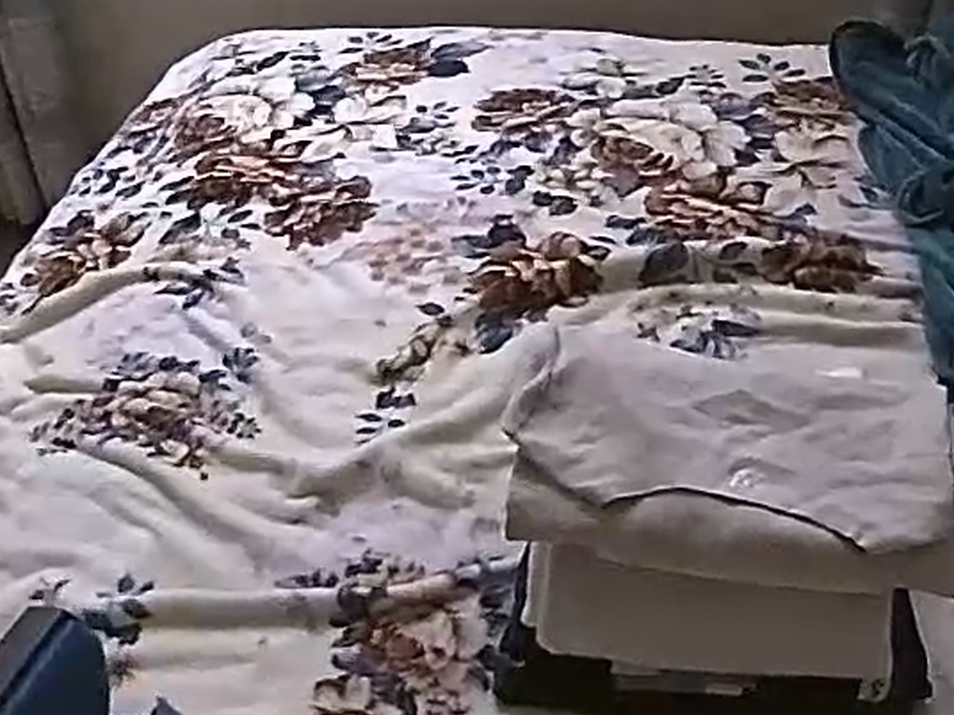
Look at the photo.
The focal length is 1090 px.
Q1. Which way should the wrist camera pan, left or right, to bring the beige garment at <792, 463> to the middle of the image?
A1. Right.

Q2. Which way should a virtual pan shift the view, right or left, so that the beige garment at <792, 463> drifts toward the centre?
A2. Right.

